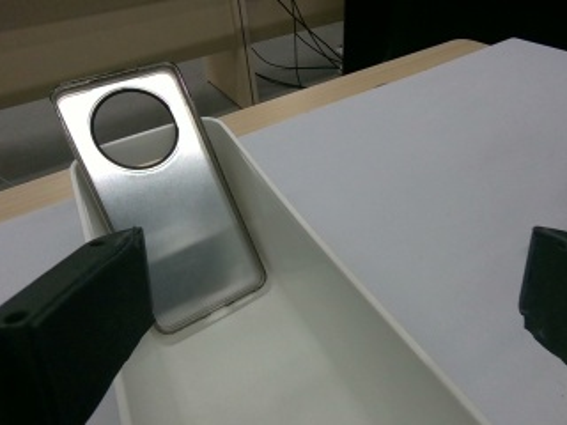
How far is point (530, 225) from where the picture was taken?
29.3 centimetres.
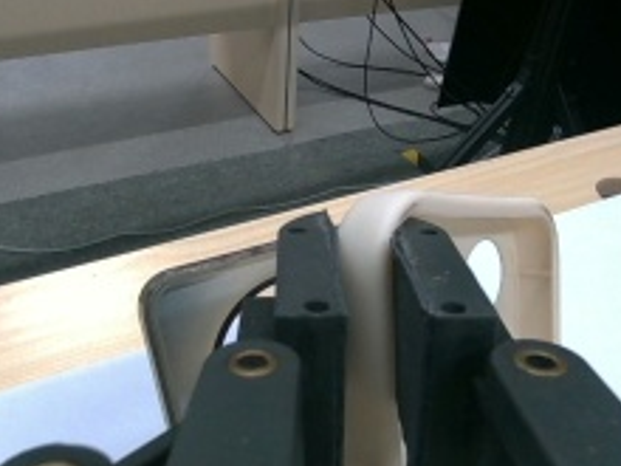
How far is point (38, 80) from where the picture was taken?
205.1 centimetres.
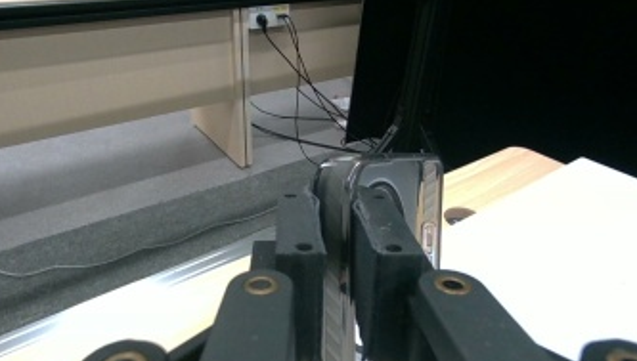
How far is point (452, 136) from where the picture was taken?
148.4 centimetres.
